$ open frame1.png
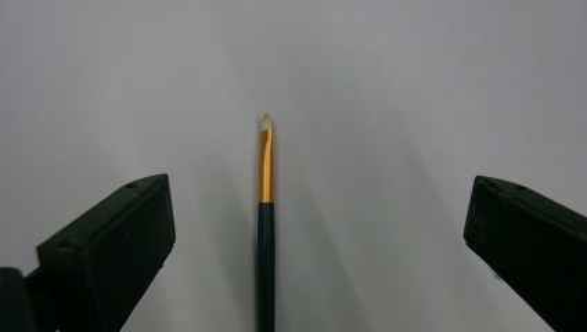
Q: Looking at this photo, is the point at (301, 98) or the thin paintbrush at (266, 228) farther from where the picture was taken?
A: The point at (301, 98) is the more distant one.
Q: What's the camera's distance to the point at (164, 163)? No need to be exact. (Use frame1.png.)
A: 14 cm.
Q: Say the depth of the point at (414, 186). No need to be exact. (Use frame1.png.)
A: It's about 16 cm away.
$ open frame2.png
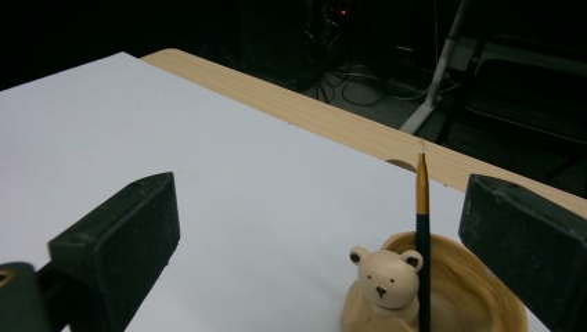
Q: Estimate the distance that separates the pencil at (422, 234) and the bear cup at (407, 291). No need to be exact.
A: Around 4 cm.
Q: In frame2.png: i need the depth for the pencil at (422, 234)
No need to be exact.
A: 16 cm, roughly.
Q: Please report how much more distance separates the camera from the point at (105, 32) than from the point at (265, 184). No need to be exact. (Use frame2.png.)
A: It's 87 cm farther away.
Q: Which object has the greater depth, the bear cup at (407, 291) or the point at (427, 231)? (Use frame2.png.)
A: The point at (427, 231) is farther.
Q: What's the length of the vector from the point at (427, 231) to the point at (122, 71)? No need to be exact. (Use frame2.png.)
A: Estimated: 55 cm.
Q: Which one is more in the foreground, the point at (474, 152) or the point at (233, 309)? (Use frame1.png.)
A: the point at (233, 309)
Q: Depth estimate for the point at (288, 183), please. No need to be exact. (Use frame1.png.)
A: That's 15 cm.
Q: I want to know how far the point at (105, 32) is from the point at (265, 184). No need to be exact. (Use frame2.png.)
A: Close to 125 cm.
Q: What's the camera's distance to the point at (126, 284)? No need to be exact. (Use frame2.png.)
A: I'd estimate 6 cm.
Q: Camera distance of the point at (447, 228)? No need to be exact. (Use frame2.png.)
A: About 28 cm.
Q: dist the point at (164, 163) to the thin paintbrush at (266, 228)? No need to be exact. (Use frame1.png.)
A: Somewhere around 6 cm.
